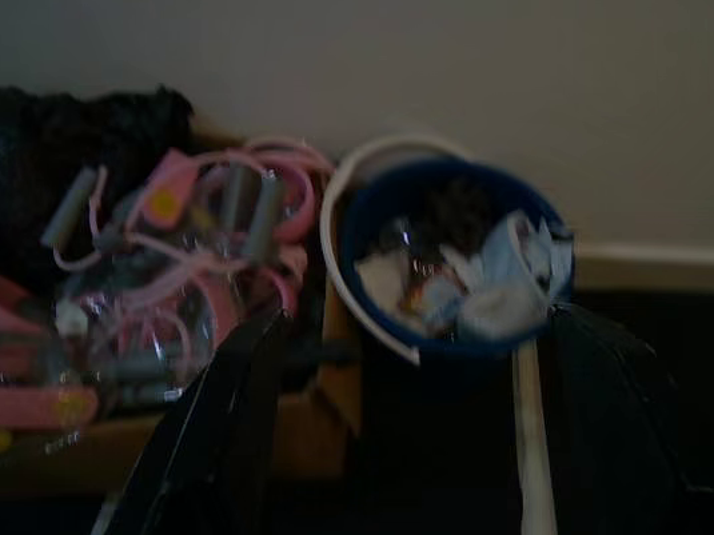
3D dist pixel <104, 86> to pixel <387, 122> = 37.5 cm
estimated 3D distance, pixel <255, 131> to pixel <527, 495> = 64.5 cm
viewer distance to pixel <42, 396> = 57.2 cm
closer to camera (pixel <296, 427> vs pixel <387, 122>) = pixel <296, 427>
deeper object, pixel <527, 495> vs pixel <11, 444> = pixel <527, 495>
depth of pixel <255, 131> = 75.8 cm
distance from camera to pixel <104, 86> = 71.5 cm
